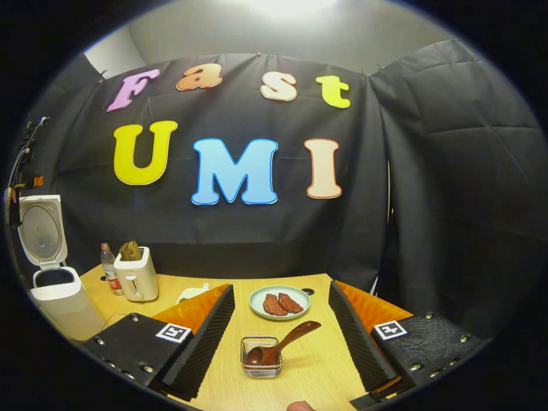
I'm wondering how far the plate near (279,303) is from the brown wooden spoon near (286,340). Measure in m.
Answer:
I get 0.280 m.
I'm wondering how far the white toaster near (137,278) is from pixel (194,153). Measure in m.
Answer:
I get 0.564 m.
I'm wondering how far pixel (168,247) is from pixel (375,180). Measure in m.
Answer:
I get 0.975 m.
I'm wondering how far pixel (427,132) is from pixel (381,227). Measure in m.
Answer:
I get 0.563 m.
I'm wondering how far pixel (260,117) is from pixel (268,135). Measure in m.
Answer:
I get 0.110 m.
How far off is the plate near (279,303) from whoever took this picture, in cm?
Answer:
Somewhere near 49.4 cm.
